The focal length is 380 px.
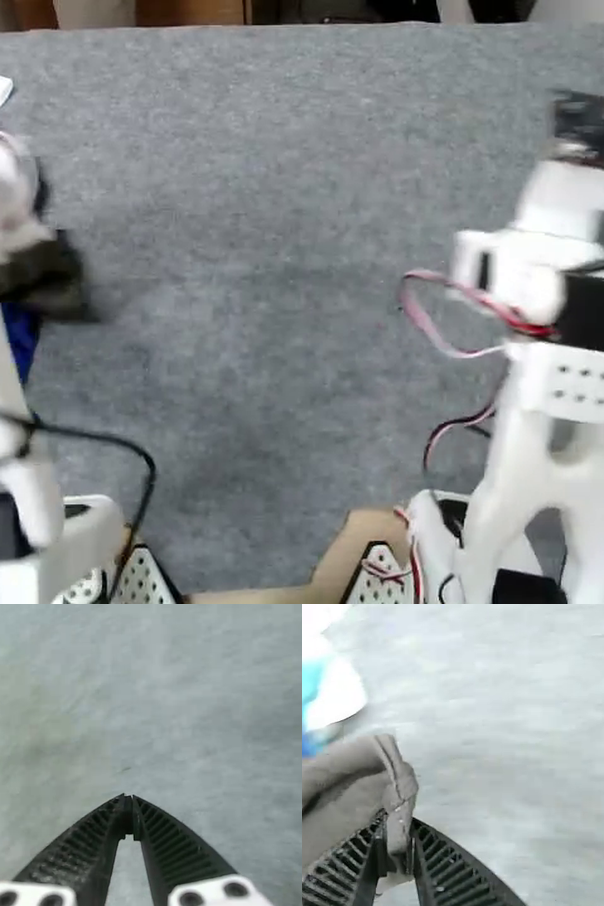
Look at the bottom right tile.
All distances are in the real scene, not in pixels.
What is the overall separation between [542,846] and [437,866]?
0.274 m

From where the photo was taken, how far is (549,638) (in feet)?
1.445

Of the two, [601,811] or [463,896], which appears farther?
[601,811]

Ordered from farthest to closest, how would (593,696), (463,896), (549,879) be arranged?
(593,696) → (549,879) → (463,896)

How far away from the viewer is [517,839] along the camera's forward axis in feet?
1.172

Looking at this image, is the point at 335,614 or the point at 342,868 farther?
the point at 335,614

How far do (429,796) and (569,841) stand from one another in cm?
13.5

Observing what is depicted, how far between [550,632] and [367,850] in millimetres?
395

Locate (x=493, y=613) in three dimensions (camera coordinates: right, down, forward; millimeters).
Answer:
(45, -162, 446)

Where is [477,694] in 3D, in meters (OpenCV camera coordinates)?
(0.026, -0.065, 0.409)

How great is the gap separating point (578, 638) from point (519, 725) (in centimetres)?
12.9

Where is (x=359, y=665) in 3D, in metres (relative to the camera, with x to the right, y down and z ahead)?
(-0.103, -0.100, 0.412)

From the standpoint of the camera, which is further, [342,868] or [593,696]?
[593,696]

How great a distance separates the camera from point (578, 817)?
371mm

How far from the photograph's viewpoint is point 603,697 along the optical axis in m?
0.419

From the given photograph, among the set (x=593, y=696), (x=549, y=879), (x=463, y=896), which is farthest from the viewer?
(x=593, y=696)

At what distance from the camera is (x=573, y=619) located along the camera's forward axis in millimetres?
451

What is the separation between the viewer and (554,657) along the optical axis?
432 mm

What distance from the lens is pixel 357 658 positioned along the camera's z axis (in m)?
0.415

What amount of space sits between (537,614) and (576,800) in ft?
0.717

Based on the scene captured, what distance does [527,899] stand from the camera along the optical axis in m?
0.342

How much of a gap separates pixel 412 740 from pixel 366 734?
0.049 metres

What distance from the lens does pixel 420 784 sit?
0.369m
